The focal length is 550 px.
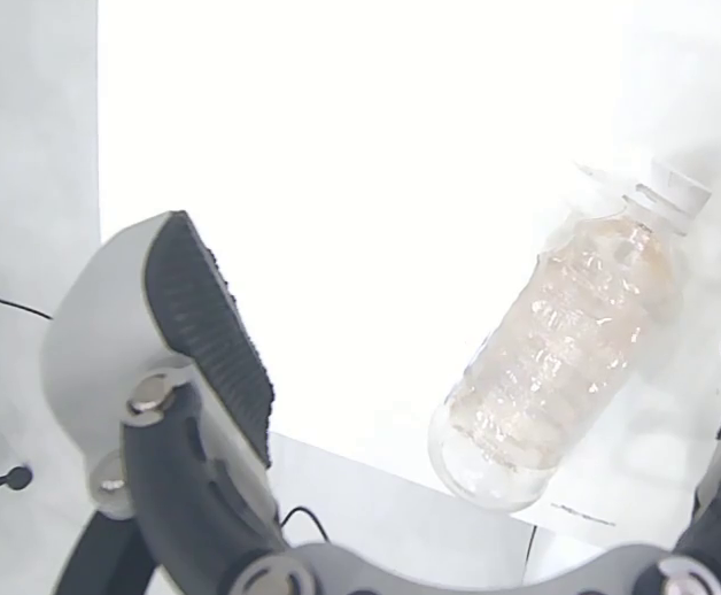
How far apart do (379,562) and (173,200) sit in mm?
1062

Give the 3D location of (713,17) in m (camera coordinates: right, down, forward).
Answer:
(0.153, -0.123, 0.203)

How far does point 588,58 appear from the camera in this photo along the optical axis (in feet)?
0.769

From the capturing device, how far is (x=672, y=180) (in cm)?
23.2

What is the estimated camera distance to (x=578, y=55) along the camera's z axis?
0.776 feet

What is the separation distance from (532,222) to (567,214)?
0.062 feet

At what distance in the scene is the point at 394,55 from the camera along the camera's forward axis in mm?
281

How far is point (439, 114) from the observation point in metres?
0.279

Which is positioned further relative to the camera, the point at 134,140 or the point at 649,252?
the point at 134,140

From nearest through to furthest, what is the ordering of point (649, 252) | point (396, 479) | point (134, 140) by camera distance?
point (649, 252) < point (134, 140) < point (396, 479)

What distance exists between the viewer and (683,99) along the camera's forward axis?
219mm

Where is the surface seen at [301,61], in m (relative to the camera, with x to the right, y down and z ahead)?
(-0.034, -0.132, 0.309)

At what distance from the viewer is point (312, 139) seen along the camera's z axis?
1.049ft

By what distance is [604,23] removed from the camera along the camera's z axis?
226mm

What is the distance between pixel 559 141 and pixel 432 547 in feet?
3.526

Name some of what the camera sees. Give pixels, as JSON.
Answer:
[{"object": "bottle", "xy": [560, 355]}]

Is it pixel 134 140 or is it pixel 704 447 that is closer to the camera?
pixel 704 447

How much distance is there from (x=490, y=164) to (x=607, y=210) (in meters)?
0.064
